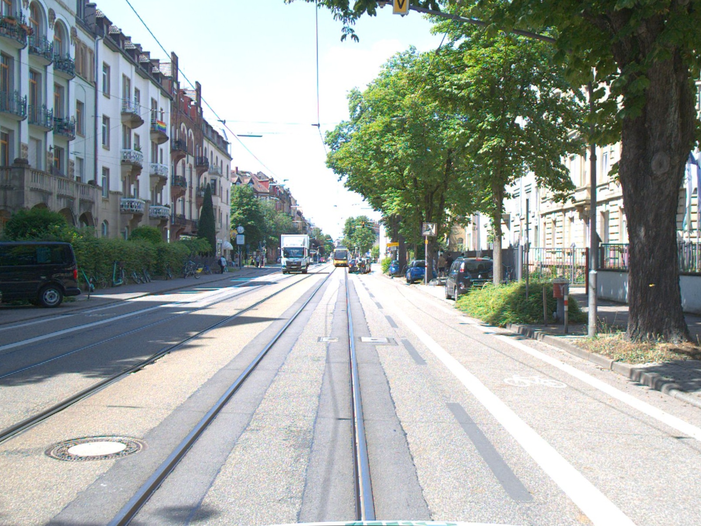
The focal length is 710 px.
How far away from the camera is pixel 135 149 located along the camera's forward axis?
5352 cm

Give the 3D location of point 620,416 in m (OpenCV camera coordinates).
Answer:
(2.81, 1.52, 7.33)

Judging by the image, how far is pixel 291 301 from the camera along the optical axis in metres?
24.8

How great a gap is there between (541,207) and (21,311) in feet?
135

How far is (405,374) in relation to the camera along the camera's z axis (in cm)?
953

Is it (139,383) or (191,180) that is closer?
(139,383)

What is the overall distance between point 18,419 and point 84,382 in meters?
1.89

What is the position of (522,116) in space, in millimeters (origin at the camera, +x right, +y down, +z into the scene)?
(5151, -4173, 21035)

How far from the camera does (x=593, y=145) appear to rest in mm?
13255

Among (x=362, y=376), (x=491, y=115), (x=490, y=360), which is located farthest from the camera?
(x=491, y=115)

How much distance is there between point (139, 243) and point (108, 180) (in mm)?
15247

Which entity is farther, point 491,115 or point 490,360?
point 491,115

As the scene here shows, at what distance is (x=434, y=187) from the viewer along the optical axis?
4398 cm

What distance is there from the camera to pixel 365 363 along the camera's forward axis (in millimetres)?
10529

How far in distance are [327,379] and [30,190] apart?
29382 millimetres

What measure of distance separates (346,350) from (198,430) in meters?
5.80

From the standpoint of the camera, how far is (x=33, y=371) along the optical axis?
31.8ft

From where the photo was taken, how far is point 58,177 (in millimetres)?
37171

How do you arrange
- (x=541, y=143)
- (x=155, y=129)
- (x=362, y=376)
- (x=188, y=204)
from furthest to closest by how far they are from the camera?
(x=188, y=204), (x=155, y=129), (x=541, y=143), (x=362, y=376)

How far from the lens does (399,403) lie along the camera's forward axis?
7.63 meters

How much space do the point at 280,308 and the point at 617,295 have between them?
11.0 meters

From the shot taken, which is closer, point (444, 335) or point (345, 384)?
point (345, 384)

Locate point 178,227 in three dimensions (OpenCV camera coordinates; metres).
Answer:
(-16.76, -3.34, 69.48)
